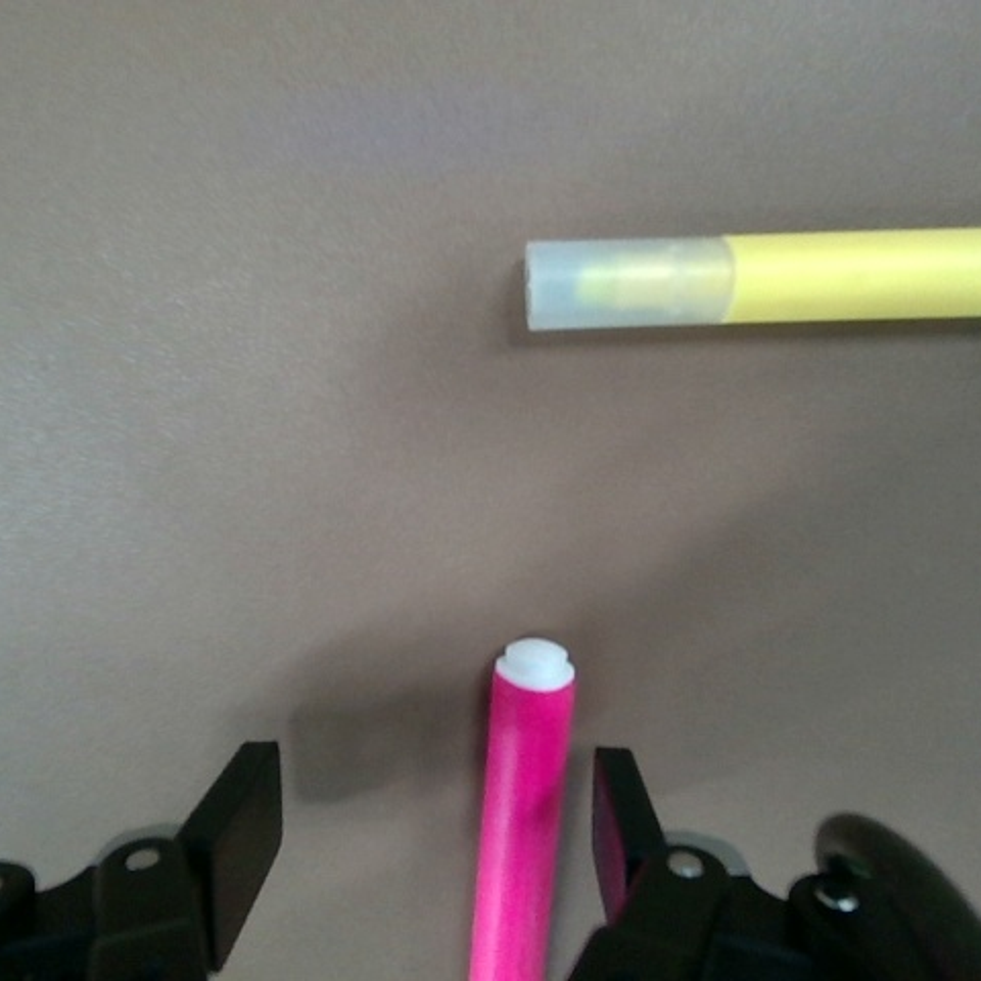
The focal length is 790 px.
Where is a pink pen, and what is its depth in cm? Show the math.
Position in the image: (532, 699)
Opposite edges: (482, 807), (559, 813)
Size in pixels = √((559 - 482)² + (813 - 807)²) = 77 px
Physical size ≈ 1.5 cm
Depth = focal length · physical size / size in pixels = 790 · 1.5 / 77 = 15.4 cm
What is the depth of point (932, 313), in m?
0.143
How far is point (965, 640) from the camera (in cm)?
16.1
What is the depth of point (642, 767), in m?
0.165
